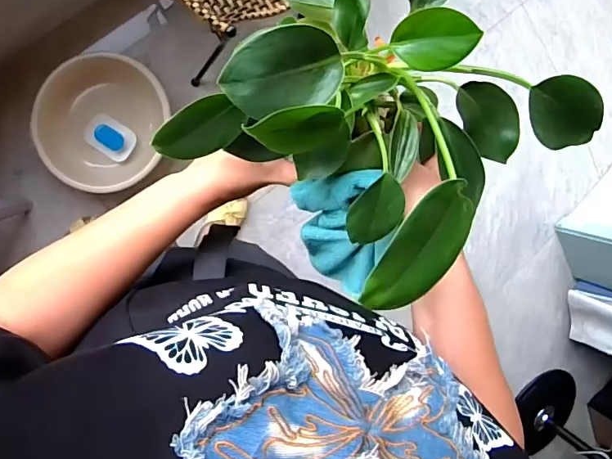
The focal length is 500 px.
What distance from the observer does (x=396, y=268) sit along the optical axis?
0.282 metres

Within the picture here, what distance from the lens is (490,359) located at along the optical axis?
1.344 feet

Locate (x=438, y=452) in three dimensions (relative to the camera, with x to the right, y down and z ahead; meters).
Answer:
(0.076, 0.121, 0.249)

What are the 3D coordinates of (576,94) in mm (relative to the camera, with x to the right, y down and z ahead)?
(213, -93, 337)

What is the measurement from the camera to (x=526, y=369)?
6.082 feet

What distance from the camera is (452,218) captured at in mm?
304

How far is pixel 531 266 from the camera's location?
1.751 m

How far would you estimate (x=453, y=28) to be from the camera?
1.032 feet

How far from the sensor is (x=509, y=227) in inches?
67.37

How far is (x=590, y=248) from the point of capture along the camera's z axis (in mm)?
1799

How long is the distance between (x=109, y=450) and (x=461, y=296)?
0.292 meters

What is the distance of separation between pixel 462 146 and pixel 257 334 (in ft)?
0.700

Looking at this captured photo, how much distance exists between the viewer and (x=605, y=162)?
185.4 centimetres

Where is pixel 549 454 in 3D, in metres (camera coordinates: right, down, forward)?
(1.197, 1.074, 2.016)
